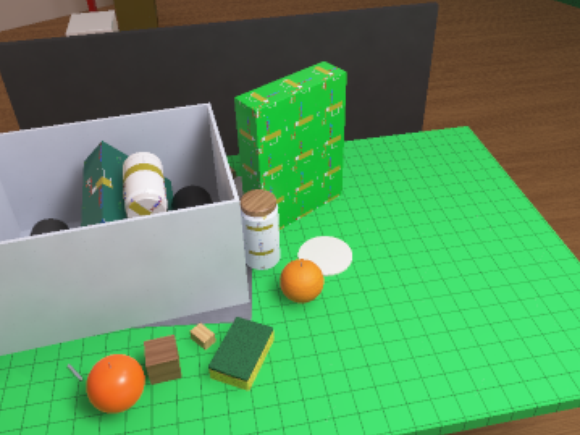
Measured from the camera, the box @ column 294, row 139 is 102.2 centimeters away.
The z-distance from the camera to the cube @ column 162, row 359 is 85.8 centimeters.
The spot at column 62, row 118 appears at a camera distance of 148.8 centimeters.
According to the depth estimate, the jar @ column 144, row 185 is 90.1 centimeters from the camera.
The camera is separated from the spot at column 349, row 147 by 133.7 centimeters.
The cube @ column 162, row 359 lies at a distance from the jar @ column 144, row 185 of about 26.2 centimeters.
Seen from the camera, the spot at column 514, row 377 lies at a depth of 87.4 centimeters.
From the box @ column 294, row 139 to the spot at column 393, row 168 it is 33.3 centimeters.
